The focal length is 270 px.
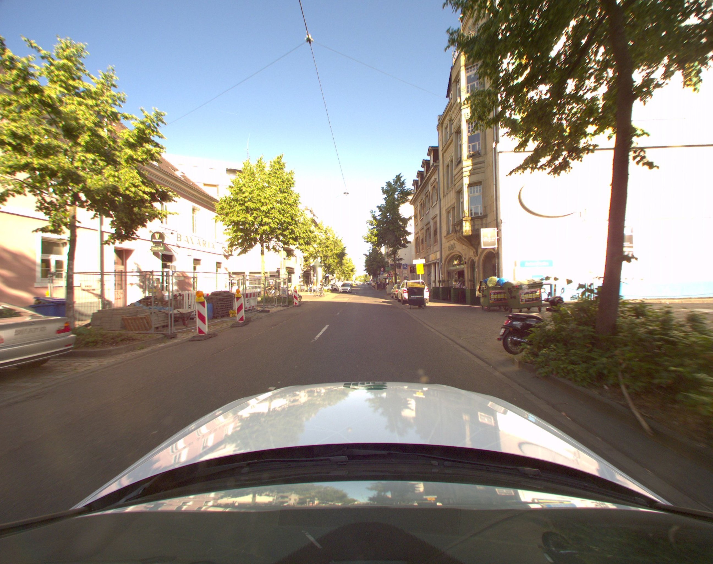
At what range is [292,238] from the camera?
19.8 m

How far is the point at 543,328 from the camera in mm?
4623

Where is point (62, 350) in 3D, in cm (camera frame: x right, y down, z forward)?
(-563, 129, 502)

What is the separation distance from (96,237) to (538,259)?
2136 centimetres

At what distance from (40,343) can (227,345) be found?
3.18 metres

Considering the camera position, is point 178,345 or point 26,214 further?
point 26,214

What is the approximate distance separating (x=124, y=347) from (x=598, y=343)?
9578mm

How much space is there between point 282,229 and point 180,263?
720cm

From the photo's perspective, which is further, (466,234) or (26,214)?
(466,234)

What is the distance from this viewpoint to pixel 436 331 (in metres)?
8.51

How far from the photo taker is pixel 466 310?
43.3 ft

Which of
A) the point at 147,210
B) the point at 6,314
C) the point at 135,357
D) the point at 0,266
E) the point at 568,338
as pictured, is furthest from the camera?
the point at 0,266

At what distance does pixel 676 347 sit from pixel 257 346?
7.21 m

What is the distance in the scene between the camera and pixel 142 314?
8.74 m

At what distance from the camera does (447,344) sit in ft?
22.1

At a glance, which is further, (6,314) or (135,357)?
(135,357)

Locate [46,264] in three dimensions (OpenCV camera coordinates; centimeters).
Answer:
(-1277, -62, 1080)

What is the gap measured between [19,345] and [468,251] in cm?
1909

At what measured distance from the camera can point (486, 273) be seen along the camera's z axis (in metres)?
16.6

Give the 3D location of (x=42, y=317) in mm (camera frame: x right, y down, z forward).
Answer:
(-5901, 667, 4935)

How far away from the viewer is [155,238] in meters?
15.4

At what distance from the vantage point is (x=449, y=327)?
29.4 feet

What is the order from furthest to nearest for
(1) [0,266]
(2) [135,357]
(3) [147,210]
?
(1) [0,266], (3) [147,210], (2) [135,357]
